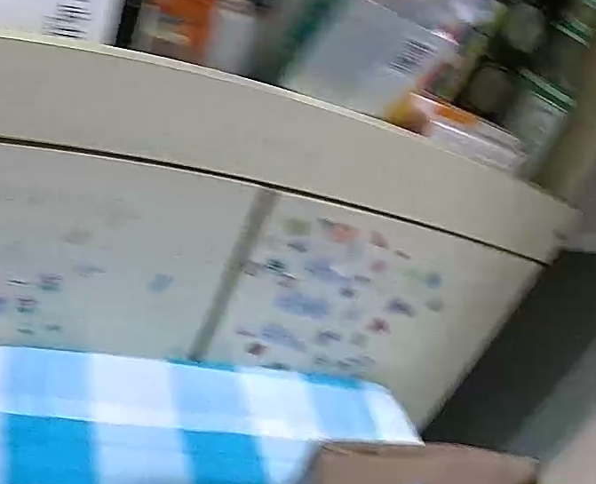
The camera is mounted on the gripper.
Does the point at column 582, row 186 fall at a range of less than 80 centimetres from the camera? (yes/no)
Yes.
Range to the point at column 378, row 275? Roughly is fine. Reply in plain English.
Roughly 47 centimetres from the viewpoint.
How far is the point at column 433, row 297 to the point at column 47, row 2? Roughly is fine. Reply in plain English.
I'd say 34 centimetres.
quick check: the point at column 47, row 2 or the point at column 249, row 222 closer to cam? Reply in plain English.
The point at column 47, row 2 is closer.
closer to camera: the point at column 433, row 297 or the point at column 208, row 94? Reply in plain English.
Looks like the point at column 208, row 94.
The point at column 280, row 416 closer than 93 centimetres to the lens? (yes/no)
Yes.
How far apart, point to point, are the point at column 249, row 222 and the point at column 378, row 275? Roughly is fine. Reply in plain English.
11 centimetres or so.
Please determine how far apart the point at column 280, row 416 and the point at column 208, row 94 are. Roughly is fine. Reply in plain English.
About 22 centimetres, straight-line.
